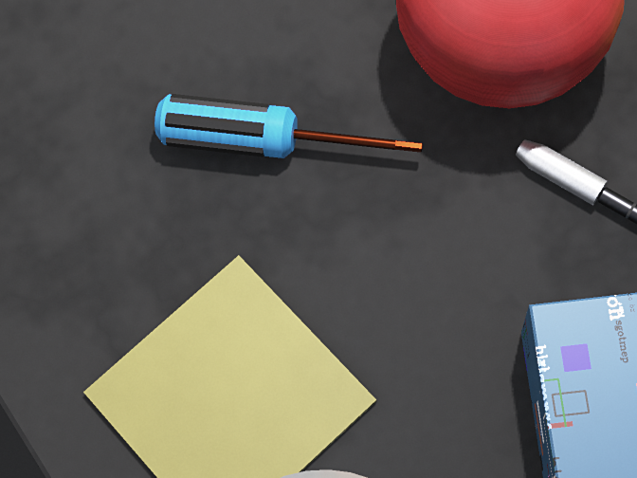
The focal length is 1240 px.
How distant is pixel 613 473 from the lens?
391 mm

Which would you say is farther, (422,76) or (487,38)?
(422,76)

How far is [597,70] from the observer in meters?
0.478

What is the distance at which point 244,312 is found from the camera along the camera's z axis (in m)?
0.455

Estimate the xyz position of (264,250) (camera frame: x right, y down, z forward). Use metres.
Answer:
(-0.020, 0.004, 0.465)

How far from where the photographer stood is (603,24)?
0.424 meters

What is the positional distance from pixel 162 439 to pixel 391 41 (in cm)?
17.8

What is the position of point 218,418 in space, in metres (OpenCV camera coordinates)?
(-0.036, 0.064, 0.443)

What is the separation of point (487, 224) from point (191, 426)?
132 mm

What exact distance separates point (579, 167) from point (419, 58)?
7.2 centimetres

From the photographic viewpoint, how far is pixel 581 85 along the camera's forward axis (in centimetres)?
47.6

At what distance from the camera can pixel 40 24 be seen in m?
0.505

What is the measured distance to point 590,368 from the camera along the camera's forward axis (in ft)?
1.319

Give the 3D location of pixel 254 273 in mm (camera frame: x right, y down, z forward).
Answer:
(-24, 13, 459)

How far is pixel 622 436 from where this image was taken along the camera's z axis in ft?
1.293

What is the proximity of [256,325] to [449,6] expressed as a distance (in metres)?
0.134

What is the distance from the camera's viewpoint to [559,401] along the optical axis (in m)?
0.399

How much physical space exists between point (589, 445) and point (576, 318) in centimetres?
4.2

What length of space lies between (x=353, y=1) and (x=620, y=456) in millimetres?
212
